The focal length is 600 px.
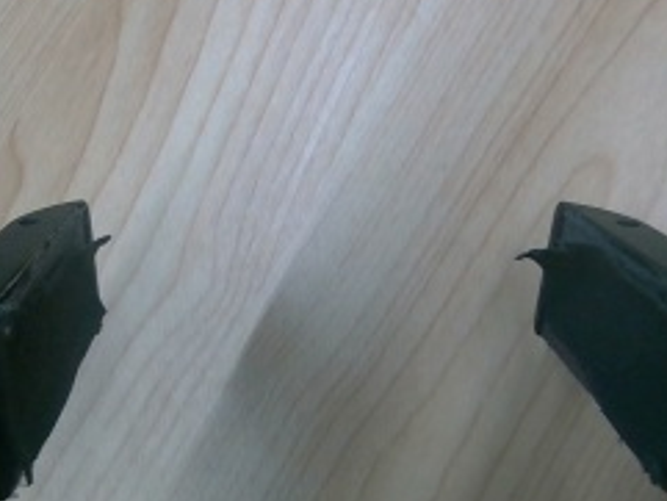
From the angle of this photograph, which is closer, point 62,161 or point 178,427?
point 178,427

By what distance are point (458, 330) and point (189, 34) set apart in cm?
9.8

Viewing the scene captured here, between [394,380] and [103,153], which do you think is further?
[103,153]

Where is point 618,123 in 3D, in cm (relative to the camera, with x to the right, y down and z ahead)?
(5.5, -2.5, 12.3)

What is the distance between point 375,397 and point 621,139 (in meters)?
0.070

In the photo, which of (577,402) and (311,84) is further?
(311,84)

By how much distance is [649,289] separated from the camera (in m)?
0.078

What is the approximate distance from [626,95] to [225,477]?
0.111m

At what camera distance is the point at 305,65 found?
141 millimetres

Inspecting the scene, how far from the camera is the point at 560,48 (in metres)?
0.129

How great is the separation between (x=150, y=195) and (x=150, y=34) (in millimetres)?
45

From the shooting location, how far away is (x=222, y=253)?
13.3cm

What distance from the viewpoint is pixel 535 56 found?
13.0 centimetres

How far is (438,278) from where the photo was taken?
0.123 metres

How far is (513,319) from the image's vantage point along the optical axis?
119 millimetres

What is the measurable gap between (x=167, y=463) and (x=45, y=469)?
0.030 m

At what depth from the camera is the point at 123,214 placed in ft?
0.460

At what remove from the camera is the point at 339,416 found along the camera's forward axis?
4.71 inches

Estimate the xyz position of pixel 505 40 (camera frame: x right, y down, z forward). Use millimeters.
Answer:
(36, -45, 132)

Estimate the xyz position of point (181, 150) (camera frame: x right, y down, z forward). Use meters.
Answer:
(-0.037, -0.024, 0.142)

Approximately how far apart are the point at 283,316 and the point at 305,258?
13mm
